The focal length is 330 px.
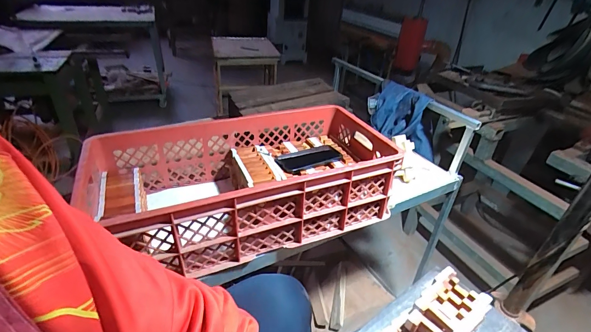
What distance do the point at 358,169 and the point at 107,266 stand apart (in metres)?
0.520

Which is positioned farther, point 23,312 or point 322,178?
point 322,178

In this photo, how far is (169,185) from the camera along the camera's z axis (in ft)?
2.816

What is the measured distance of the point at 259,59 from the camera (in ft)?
8.442

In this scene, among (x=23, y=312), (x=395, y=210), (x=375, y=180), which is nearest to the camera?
(x=23, y=312)

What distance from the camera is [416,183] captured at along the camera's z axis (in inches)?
36.94

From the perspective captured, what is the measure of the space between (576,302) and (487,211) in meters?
0.644

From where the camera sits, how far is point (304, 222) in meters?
0.691

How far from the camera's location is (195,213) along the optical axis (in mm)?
561

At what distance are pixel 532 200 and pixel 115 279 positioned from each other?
1.538 metres

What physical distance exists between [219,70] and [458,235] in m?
2.056

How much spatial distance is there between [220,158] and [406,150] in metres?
0.548

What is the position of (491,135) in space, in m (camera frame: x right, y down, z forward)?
(0.795, -0.123, 1.323)

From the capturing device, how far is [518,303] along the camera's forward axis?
0.783 meters

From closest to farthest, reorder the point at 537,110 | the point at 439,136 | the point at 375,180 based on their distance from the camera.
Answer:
1. the point at 375,180
2. the point at 537,110
3. the point at 439,136

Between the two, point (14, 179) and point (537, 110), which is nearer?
point (14, 179)

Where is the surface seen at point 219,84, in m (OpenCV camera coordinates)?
(-0.644, -0.695, 2.766)

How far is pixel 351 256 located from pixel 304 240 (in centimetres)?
78.9

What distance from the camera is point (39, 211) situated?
198 mm

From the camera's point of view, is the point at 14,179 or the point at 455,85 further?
the point at 455,85

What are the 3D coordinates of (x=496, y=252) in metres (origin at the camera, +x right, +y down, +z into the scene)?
(1.166, 0.500, 1.889)

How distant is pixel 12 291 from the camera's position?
0.179 meters

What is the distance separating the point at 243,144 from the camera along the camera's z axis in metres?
0.872
